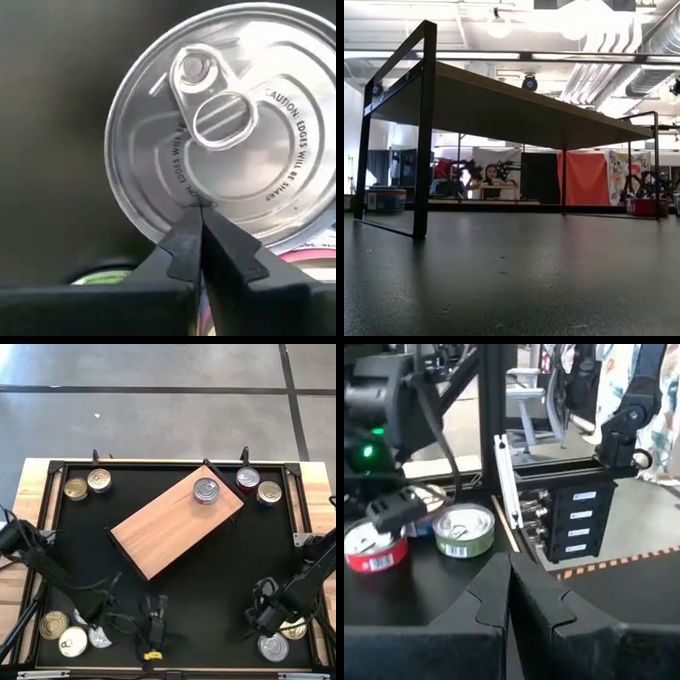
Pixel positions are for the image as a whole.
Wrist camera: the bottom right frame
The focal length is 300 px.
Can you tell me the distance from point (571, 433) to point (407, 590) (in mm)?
3210

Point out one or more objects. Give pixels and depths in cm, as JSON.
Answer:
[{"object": "green-labelled tin", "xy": [463, 530], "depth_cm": 41.3}]

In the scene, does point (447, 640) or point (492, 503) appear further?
point (492, 503)

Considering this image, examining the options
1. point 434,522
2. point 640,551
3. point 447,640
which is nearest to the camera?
point 447,640

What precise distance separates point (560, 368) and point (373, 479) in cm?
196.9

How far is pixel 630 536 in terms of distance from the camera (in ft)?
6.079

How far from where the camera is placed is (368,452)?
296 mm

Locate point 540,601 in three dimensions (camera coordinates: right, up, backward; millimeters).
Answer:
(6, -20, -70)

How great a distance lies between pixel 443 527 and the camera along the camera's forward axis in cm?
41.7

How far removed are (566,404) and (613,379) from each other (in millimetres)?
1094

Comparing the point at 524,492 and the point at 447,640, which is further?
the point at 524,492

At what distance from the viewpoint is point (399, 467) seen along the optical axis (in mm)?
330

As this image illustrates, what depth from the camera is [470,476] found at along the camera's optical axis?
1.889 feet

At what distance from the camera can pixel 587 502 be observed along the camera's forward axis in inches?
23.52

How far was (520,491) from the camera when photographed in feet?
1.850

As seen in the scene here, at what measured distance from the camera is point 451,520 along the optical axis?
1.413 ft

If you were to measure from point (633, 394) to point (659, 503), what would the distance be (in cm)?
183.7

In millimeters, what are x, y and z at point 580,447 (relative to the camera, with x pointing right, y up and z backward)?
(652, 626, -2997)
